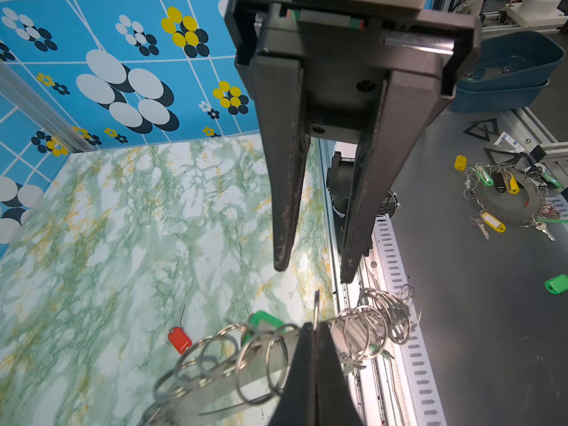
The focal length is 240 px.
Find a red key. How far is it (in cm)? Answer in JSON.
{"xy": [179, 339], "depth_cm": 40.3}
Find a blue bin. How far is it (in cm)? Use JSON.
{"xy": [524, 50], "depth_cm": 66.0}
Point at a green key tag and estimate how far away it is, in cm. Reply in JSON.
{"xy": [558, 284], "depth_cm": 40.7}
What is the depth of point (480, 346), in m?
0.374
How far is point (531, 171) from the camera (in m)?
0.543
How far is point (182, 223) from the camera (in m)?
0.531
